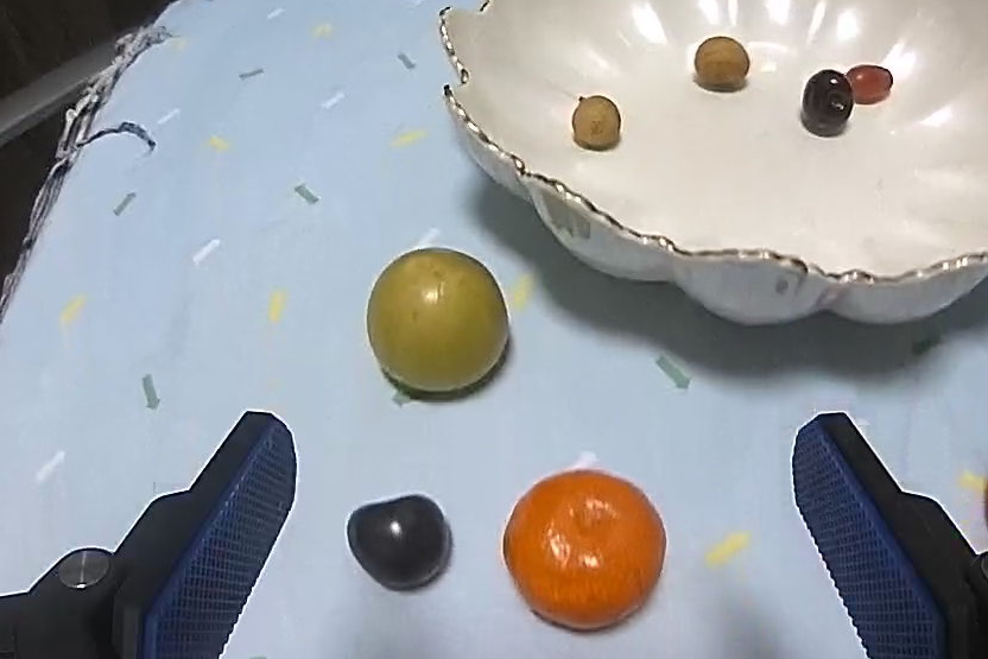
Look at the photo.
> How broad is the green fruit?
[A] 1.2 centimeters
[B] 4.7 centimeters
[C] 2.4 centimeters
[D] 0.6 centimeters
B
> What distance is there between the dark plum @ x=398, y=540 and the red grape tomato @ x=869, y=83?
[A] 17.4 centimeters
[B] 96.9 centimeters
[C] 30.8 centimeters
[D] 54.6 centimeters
C
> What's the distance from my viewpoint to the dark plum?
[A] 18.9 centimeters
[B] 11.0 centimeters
A
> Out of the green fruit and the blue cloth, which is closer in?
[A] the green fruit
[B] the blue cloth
A
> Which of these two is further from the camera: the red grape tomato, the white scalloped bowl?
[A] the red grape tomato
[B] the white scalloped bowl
A
